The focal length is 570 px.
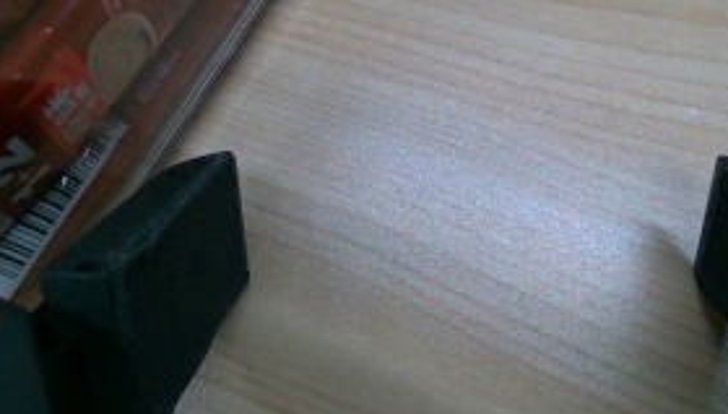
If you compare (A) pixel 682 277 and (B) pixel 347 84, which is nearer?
(A) pixel 682 277

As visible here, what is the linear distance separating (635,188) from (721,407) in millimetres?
41

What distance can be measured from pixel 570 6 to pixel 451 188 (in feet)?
0.18

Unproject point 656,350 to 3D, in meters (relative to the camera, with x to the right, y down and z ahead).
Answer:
(0.052, 0.025, 0.096)

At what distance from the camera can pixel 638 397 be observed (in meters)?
0.09

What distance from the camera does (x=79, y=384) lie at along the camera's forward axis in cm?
6.5

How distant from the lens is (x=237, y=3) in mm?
124

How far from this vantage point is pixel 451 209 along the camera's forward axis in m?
0.11

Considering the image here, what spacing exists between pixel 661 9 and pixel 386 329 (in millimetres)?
96

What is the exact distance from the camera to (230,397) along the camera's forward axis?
101mm

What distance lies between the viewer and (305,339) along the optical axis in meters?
0.10

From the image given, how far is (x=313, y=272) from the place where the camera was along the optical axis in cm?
10.8

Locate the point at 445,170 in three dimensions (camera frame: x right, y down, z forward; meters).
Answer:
(0.017, -0.007, 0.113)

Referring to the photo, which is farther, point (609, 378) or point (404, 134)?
point (404, 134)

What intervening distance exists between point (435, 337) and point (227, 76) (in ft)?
0.23

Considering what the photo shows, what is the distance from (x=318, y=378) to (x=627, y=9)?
0.10m

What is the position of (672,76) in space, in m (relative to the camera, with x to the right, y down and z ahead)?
(0.068, -0.028, 0.116)

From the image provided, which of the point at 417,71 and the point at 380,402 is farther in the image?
the point at 417,71

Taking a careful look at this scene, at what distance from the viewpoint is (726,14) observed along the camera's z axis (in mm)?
120

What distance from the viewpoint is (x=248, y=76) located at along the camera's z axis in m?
0.13
